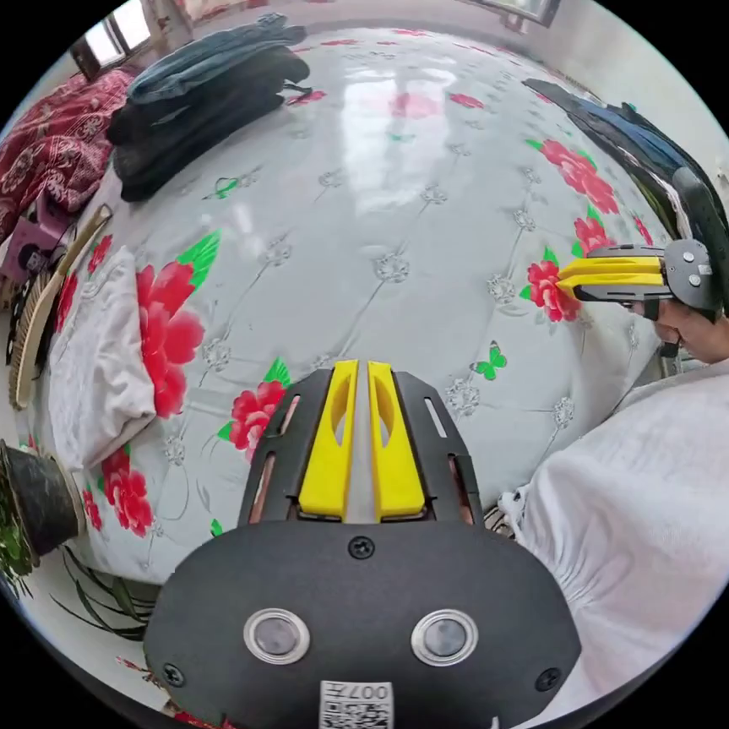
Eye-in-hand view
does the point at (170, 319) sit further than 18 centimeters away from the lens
yes

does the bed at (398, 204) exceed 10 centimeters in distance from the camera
yes

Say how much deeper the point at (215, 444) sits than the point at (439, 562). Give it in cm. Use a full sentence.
Measured from the camera, the point at (215, 444) sits behind the point at (439, 562) by 16.8 centimeters.

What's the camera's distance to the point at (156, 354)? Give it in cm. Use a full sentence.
The image puts the point at (156, 354) at a depth of 22.5 centimeters.

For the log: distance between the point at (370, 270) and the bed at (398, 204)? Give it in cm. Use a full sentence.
The real-world distance between the point at (370, 270) and the bed at (398, 204) is approximately 9.8 centimeters.

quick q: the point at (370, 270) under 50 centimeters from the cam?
yes

